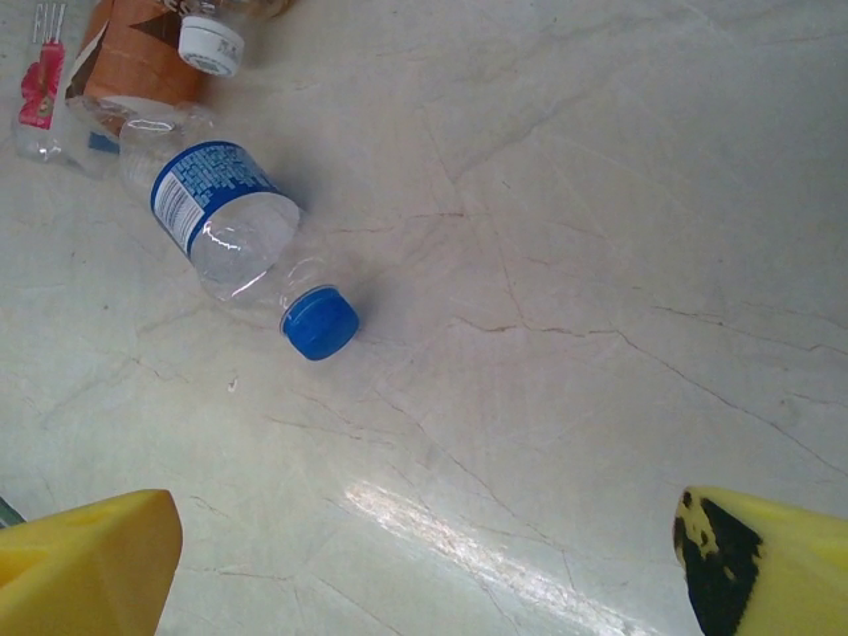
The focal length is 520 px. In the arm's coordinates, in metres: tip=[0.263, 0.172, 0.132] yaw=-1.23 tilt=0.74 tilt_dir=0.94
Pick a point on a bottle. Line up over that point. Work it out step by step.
Bottle: pixel (219, 206)
Going straight down, the gripper lands at: (569, 446)
Offset right in the picture ≈ -0.135 m
Offset up in the picture ≈ 0.103 m
Picture right, in the arm's axes = (cos(yaw), sin(yaw)) = (cos(-1.23), sin(-1.23)) = (0.334, -0.942)
Picture up, in the arm's axes = (-sin(yaw), cos(yaw)) = (0.942, 0.334)
Move = offset right * picture right + offset up * picture up = -0.135 * (0.334, -0.942) + 0.103 * (0.942, 0.334) = (0.052, 0.162) m
New position = tip + move = (0.263, 0.172) + (0.052, 0.162) = (0.315, 0.334) m
Distance to move = sqrt(0.052^2 + 0.162^2) = 0.170 m
Lined up before moving (within 0.02 m)? 0.170 >= 0.02, so no
